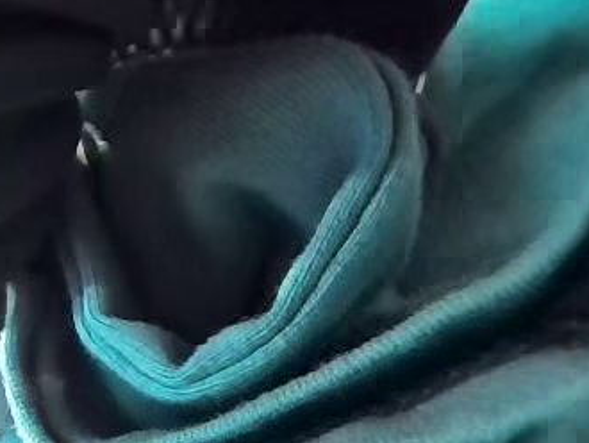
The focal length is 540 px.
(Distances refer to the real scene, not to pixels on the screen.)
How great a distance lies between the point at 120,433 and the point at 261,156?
0.123ft

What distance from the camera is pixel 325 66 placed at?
0.066m

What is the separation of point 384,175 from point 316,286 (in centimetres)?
1.4

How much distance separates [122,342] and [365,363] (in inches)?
1.10

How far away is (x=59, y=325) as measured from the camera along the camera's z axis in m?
0.063

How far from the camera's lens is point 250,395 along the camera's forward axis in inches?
2.37

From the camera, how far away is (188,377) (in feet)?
0.188

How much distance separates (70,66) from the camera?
0.063 m

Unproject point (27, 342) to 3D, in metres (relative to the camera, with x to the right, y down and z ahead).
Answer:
(-0.032, 0.014, 0.061)

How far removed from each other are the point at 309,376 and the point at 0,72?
46mm

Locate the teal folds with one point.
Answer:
[379,395]

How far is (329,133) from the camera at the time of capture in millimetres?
65

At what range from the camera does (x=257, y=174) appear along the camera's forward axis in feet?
0.217

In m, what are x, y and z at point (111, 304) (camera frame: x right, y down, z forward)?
(-0.022, 0.010, 0.064)

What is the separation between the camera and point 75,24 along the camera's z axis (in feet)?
0.198
